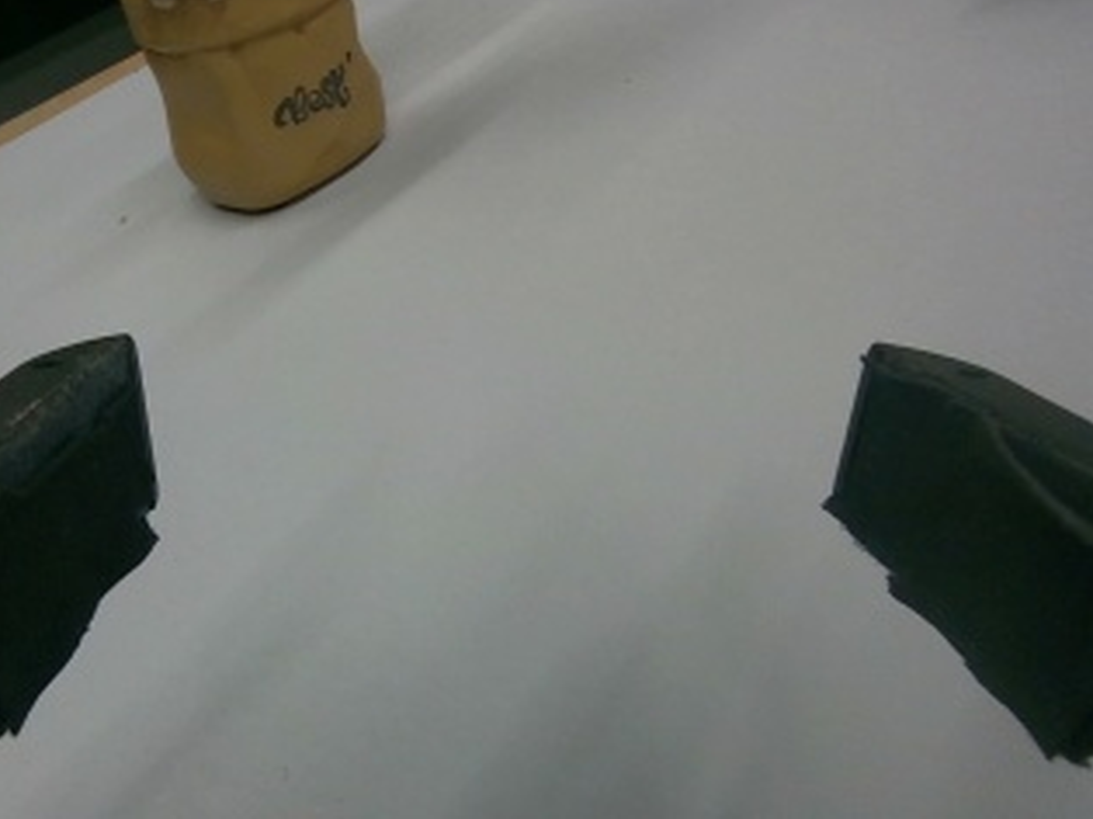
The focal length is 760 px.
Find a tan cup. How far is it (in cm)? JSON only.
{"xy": [258, 64], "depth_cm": 24.8}
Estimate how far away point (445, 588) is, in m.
0.156
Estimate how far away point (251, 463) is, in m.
0.194
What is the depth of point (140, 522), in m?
0.090
